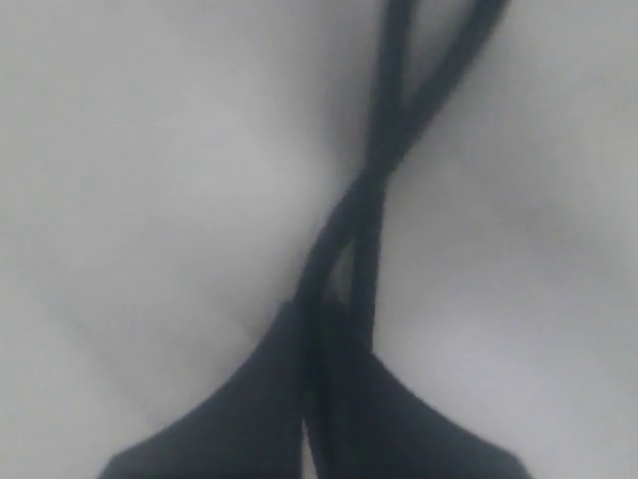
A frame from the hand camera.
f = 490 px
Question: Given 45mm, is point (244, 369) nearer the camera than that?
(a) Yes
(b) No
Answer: b

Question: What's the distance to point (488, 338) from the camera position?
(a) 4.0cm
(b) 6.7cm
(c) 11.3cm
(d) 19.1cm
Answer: c

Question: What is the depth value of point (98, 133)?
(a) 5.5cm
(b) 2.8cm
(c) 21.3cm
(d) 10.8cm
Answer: d

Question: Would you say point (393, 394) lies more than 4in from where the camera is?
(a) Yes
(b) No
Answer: b

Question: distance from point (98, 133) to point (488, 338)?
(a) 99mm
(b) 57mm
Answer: a

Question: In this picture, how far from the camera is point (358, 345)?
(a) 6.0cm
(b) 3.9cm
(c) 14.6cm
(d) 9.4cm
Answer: d

